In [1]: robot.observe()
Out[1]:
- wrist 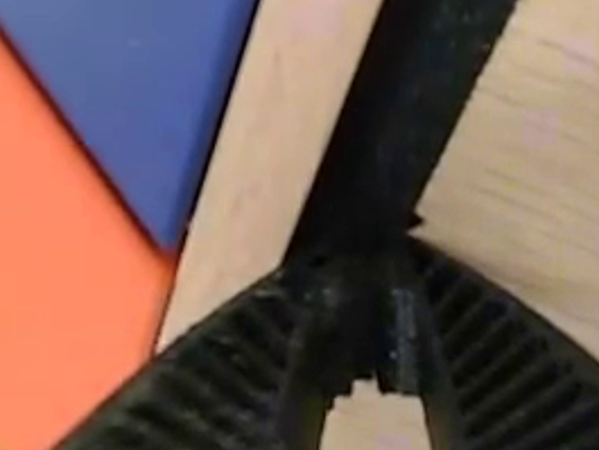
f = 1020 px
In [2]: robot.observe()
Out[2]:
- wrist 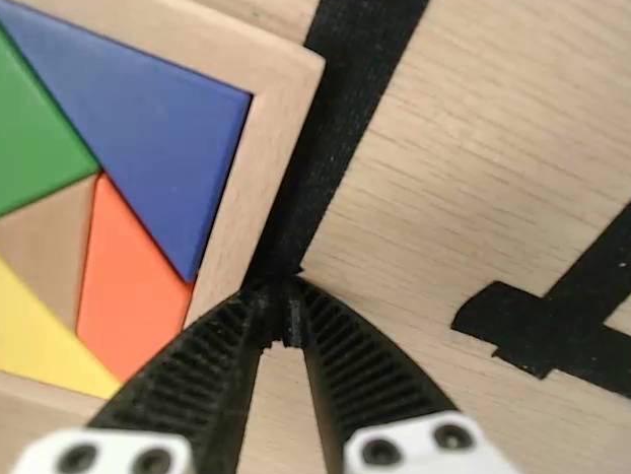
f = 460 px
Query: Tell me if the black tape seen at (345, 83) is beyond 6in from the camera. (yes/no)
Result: no
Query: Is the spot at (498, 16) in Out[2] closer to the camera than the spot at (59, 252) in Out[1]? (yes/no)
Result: yes
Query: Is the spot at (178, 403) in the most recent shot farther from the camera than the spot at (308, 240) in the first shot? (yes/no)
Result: no
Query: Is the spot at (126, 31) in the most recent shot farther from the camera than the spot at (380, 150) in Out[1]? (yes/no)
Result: no
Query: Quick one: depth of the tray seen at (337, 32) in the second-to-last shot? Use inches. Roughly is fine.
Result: around 4in
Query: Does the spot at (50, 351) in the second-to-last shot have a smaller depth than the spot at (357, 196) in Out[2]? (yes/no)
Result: no
